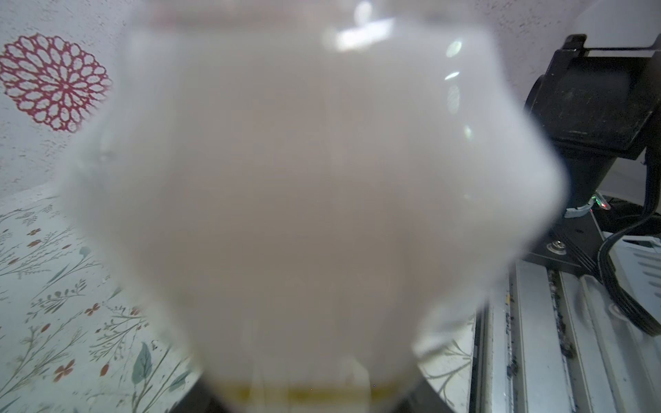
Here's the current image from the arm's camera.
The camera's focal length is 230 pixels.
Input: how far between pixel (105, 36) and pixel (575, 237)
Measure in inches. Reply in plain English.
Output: The vector from pixel (105, 36) to pixel (575, 237) has a length of 33 in.
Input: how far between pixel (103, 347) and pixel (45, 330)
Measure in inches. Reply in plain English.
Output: The vector from pixel (103, 347) to pixel (45, 330) has a length of 3 in.
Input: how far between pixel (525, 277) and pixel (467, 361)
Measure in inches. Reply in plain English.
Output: The vector from pixel (525, 277) to pixel (467, 361) has a length of 4 in.
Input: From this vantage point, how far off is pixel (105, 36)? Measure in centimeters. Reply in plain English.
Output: Relative to the camera, pixel (105, 36) sits at a depth of 49 cm.
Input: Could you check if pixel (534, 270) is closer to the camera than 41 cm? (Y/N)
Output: Y
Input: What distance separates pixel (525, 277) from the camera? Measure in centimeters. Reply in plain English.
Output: The z-distance from the camera to pixel (525, 277) is 20 cm.
